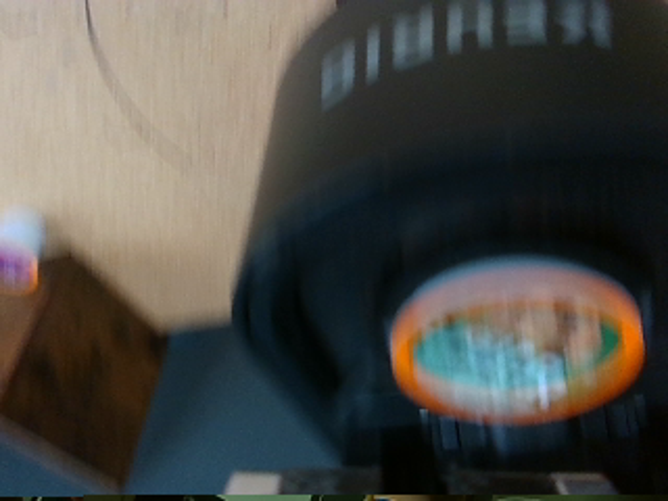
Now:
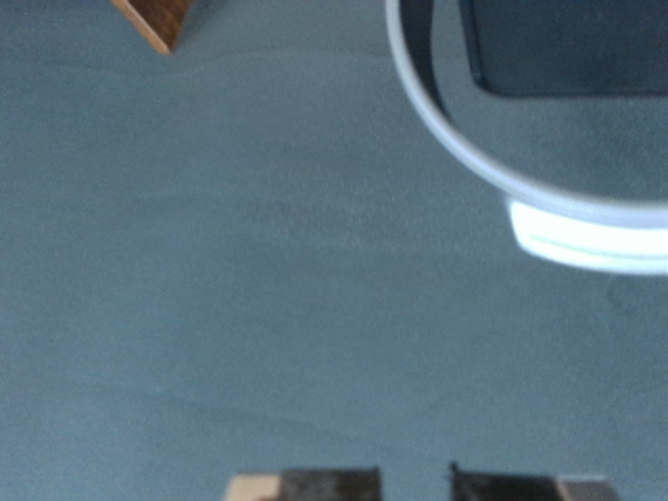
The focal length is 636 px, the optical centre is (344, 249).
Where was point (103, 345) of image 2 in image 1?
out of view
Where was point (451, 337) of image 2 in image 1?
out of view
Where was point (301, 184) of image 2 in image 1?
out of view
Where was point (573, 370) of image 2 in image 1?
out of view
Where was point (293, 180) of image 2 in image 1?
out of view
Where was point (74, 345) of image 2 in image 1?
out of view
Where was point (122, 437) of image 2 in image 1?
out of view
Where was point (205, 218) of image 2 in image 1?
out of view
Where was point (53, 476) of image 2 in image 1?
out of view
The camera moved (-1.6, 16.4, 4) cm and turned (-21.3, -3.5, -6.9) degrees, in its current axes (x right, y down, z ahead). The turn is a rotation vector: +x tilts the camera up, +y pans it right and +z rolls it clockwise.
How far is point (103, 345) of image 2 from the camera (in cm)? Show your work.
Match in image 1: out of view, so can't triangulate
Depth ~ 42.5 cm
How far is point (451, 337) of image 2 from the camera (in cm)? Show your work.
Match in image 1: out of view, so can't triangulate
Depth ~ 36.4 cm
